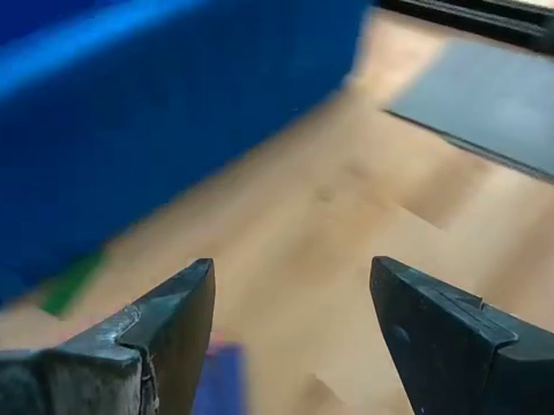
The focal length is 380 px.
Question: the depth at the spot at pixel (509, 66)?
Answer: Roughly 51.0cm from the viewpoint.

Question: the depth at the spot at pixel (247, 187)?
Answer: Roughly 42.8cm from the viewpoint.

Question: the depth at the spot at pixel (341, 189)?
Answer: Roughly 41.1cm from the viewpoint.

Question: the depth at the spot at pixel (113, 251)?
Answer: Roughly 39.3cm from the viewpoint.

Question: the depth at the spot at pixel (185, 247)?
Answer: Roughly 38.7cm from the viewpoint.

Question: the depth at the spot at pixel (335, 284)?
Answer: Roughly 34.3cm from the viewpoint.

